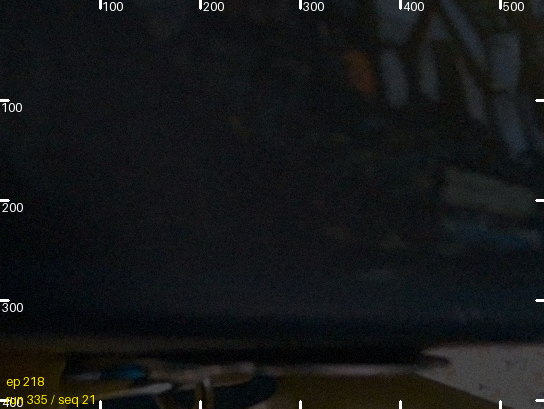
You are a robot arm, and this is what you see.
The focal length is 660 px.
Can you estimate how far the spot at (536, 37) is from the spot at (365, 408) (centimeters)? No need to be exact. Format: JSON {"estimate_cm": 4}
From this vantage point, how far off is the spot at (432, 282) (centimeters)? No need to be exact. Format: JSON {"estimate_cm": 4}
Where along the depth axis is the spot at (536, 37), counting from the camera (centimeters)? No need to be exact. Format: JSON {"estimate_cm": 5}
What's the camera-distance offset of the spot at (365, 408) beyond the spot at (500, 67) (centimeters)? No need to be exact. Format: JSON {"estimate_cm": 3}
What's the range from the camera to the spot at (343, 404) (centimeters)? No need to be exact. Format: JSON {"estimate_cm": 7}
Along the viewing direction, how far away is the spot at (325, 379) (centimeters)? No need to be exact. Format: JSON {"estimate_cm": 8}
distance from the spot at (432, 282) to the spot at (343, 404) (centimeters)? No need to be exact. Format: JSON {"estimate_cm": 4}
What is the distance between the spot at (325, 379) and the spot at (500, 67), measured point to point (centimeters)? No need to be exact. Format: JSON {"estimate_cm": 5}
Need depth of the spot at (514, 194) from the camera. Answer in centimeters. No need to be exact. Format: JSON {"estimate_cm": 4}
